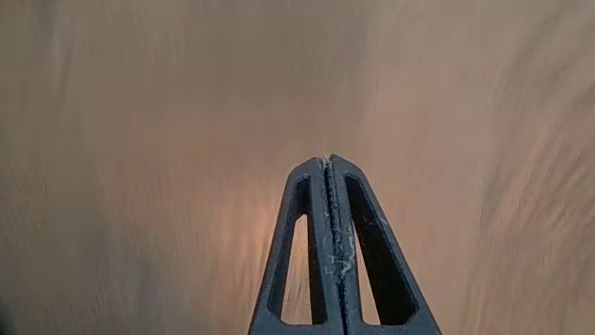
Operator: Less than 7.8 in between the lens and point (169, 164)? Format: JSON
Robot: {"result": false}
Operator: Please tell me the depth of point (543, 316) as seen from the camera. Report lengths in inches. Format: JSON
Robot: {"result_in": 20.7}
Operator: Can you measure point (543, 316) to point (169, 164)? Report lengths in inches. Format: JSON
Robot: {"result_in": 17.1}
Operator: I want to know how far point (158, 217) is from the camera. Report lengths in inches. Format: JSON
Robot: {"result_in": 18.5}
